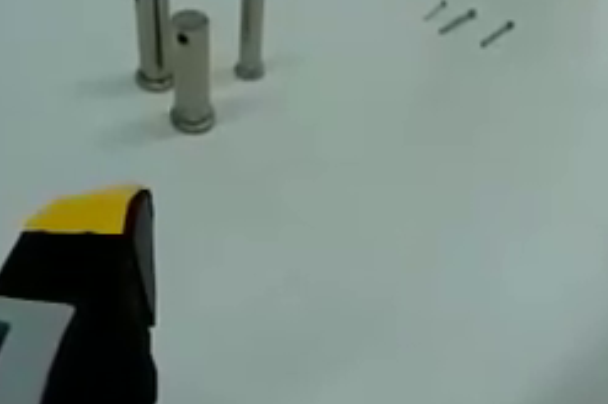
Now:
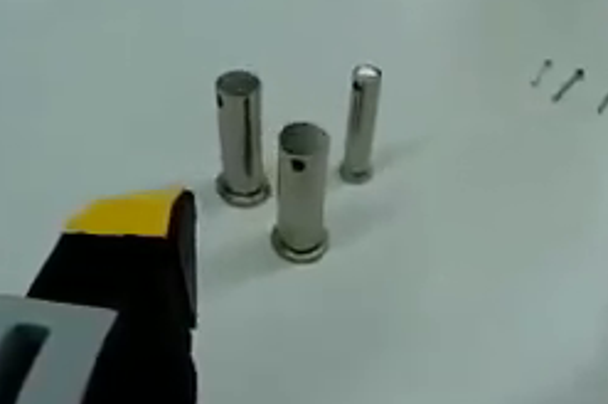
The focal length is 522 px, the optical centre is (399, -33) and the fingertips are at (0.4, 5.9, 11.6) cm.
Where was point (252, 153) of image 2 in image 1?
[161, 47]
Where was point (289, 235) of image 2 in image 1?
[182, 111]
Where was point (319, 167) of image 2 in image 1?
[201, 44]
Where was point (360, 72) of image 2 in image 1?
out of view
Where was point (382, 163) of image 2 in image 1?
[273, 66]
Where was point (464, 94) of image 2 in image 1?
[359, 22]
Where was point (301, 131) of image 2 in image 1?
[187, 14]
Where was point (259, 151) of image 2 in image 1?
[167, 44]
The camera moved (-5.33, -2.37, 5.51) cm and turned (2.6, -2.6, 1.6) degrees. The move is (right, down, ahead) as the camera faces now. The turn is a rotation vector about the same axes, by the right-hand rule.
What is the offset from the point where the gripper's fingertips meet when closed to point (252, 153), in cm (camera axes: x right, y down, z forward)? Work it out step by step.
In image 1: (161, 47)
Lens distortion: too large to triangulate
Depth ≈ 21.2 cm
Right of the camera ≈ -6.5 cm
Down from the camera ≈ 8.2 cm
Offset = (right, down, depth) - fingertips = (-6.5, 8.2, 21.2) - (0.4, 5.9, 11.6) = (-6.9, 2.3, 9.6) cm
Between the fingers? no
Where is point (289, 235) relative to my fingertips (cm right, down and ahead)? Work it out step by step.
In image 1: (182, 111)
Lens distortion: too large to triangulate
Depth ≈ 19.1 cm
Right of the camera ≈ -4.6 cm
Down from the camera ≈ 11.0 cm
Offset = (right, down, depth) - fingertips = (-4.6, 11.0, 19.1) - (0.4, 5.9, 11.6) = (-5.0, 5.1, 7.5) cm
Between the fingers? no
